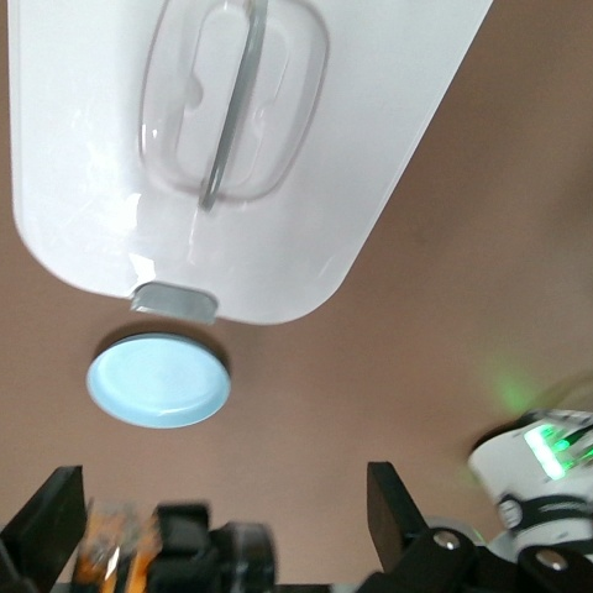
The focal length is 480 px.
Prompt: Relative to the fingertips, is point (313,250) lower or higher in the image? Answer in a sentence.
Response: In the image, point (313,250) appears higher than the fingertips.

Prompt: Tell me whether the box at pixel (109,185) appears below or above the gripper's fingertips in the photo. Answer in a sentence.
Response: In the photo, the box at pixel (109,185) is above the gripper's fingertips.

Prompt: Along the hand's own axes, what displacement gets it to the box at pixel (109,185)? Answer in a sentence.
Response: The box is 8.3cm left, 11.5cm up and 15.7cm forward.

